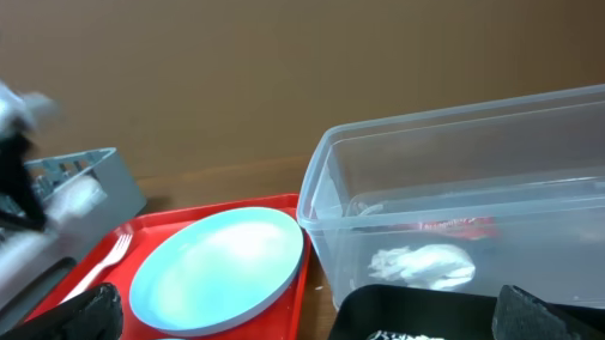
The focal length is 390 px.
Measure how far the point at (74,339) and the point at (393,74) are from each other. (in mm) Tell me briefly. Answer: Roughly 547 millimetres in a straight line.
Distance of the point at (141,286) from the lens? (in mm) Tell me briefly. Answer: 409 millimetres from the camera.
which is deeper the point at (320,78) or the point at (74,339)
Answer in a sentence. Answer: The point at (320,78) is deeper.
